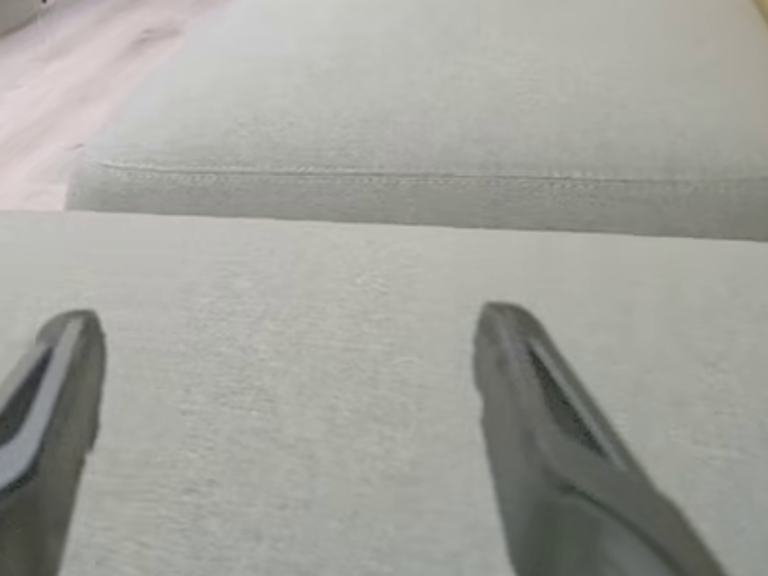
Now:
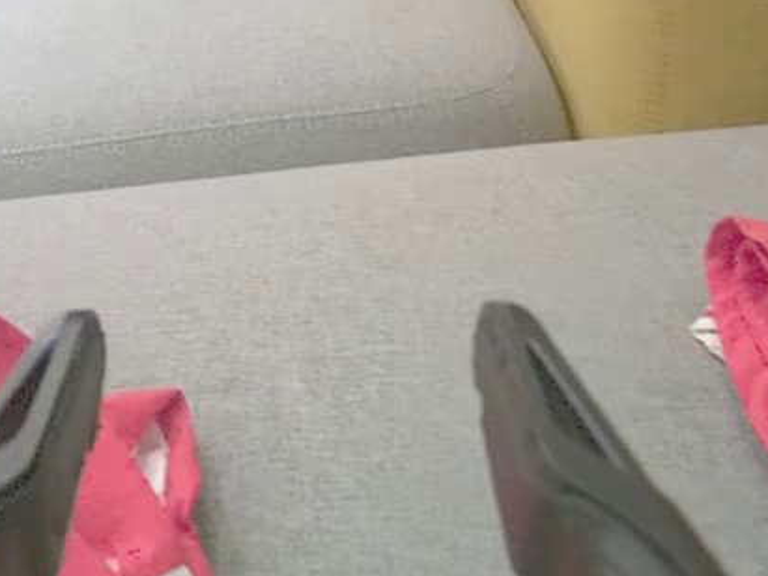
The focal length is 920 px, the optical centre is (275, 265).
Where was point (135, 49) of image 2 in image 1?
[402, 84]
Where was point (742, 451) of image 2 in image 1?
out of view
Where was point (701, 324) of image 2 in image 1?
out of view
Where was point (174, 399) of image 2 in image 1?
hidden
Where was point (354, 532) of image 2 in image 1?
out of view
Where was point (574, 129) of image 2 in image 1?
out of view
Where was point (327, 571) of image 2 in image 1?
out of view
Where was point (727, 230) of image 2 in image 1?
out of view
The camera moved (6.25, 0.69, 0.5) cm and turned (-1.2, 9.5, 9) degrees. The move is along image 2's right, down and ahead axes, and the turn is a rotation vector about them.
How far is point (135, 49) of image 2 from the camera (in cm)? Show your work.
Match in image 1: (402, 84)
Lens distortion: small
Without the rotation = (402, 84) rotated by (1.2, -9.5, -9) degrees = (218, 59)
Parallax in x = 218 - 135 = 83 px
Pixels from centre = 218 - 275 = -57 px
Depth = (focal length · move right - pixels from centre · move ahead) / parallax = (920 · 6.25 - (-57) · 0.5) / 83 = (5750 - (-28.5)) / 83 = 5778.5 / 83 = 69.6 cm
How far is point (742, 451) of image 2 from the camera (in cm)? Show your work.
Match in image 1: out of view, so can't triangulate
Depth ≈ 25.5 cm
